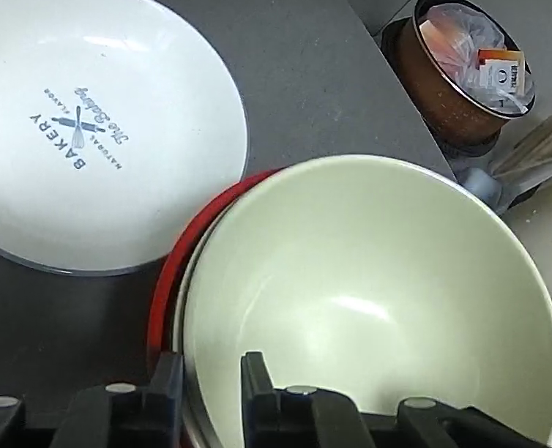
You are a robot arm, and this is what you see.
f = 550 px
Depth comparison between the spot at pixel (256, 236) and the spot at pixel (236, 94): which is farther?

The spot at pixel (236, 94)

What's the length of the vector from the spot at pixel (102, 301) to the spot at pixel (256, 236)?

9.4 cm

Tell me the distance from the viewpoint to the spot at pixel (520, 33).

80.6 cm

